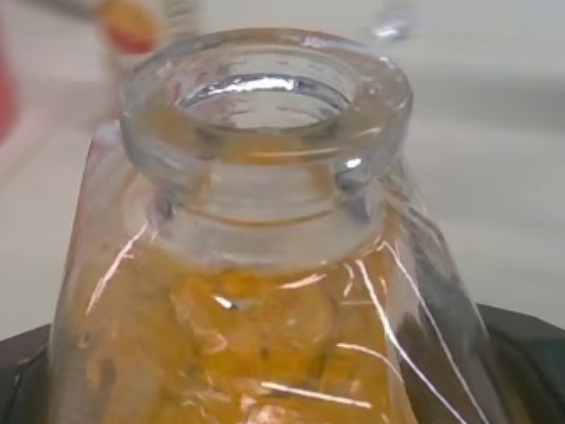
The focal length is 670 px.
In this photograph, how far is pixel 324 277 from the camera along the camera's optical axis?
0.082 m

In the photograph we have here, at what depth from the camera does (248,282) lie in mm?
81

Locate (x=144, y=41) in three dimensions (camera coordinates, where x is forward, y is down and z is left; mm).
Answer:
(383, -97, 80)

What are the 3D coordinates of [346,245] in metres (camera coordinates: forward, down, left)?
(0.085, 0.004, -0.008)

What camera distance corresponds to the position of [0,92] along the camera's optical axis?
16.35 inches

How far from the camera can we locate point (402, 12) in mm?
555

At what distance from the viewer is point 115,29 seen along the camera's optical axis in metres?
0.384

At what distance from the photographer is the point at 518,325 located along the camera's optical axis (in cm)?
8.1

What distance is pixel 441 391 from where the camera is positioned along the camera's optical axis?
72 millimetres

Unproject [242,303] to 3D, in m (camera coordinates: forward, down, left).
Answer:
(0.080, 0.011, 0.005)

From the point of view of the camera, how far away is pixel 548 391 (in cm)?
7.2

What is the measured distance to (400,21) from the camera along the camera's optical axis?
1.778ft

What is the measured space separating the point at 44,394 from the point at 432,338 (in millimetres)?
44
